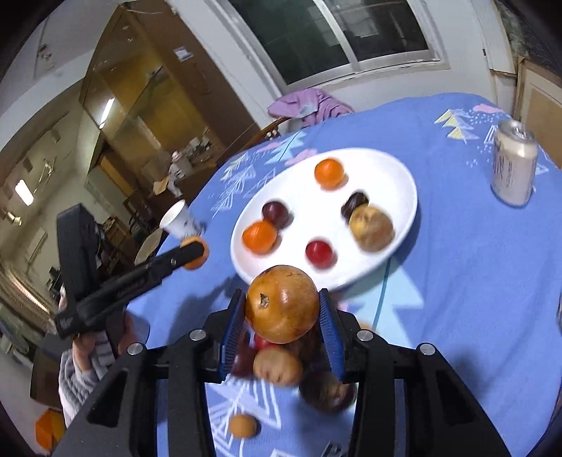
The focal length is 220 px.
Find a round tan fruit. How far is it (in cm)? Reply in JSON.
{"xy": [283, 300], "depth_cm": 10.6}
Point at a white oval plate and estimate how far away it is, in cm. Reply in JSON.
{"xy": [373, 172], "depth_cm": 28.1}
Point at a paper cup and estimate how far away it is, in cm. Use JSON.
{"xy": [178, 221], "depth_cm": 39.8}
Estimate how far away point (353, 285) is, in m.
0.21
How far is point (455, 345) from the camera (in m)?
0.12
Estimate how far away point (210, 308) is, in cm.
29.2
